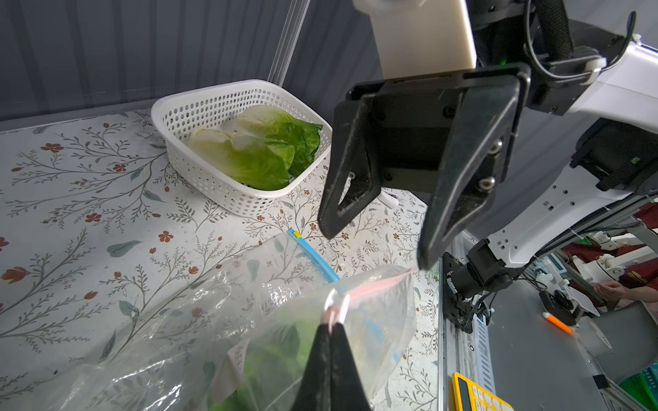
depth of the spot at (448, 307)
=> 19.5 inches from the camera.
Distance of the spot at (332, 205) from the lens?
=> That's 5.2 inches.
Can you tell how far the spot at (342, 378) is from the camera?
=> Its depth is about 2.6 inches.
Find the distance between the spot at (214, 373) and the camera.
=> Approximately 10.0 inches.
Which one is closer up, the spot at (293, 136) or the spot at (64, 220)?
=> The spot at (64, 220) is in front.
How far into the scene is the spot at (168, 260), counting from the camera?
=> Estimated at 11.9 inches.
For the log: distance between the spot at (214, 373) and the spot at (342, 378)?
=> 10.3 inches
